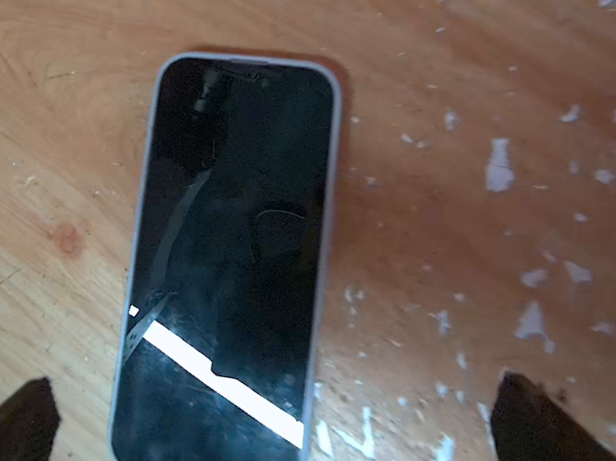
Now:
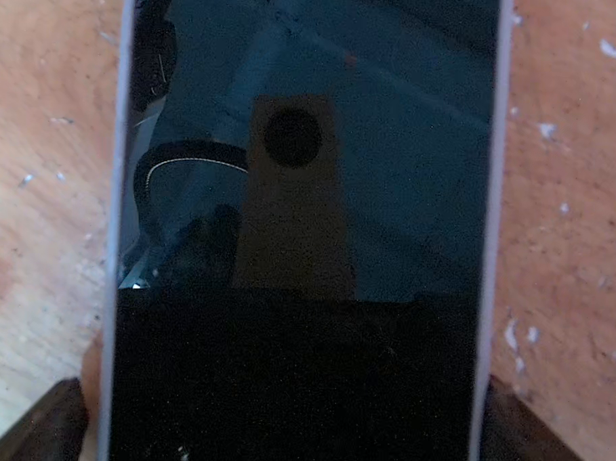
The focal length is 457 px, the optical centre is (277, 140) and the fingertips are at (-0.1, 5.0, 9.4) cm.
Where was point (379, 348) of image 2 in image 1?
[267, 290]
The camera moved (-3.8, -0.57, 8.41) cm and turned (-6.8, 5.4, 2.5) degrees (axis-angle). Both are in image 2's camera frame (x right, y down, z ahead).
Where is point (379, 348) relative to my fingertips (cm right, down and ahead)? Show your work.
In image 1: (267, 290)
Lens distortion: small
Corrected for the turn = (267, 290) rotated by (6.8, -5.4, -2.5) degrees = (230, 234)
Shift in x = 230 − 379 = -149 px
Pixels from centre = 230 − 277 = -47 px
Depth = (focal length × move right − pixels from centre × move ahead) ÷ shift = (457 × (-3.8) − (-47) × 8.41) ÷ (-149) = (-1736.6 − (-395.27)) ÷ (-149) = -1341.33 ÷ (-149) = 9.0 cm
Right of the camera ≈ 2.0 cm
Down from the camera ≈ 3.9 cm
From the fingertips = (right, down, depth) − fingertips = (2.0, 3.9, 9.0) − (-0.1, 5.0, 9.4) = (2.1, -1.1, -0.4) cm
Would the fingertips close on that exact spot? maybe
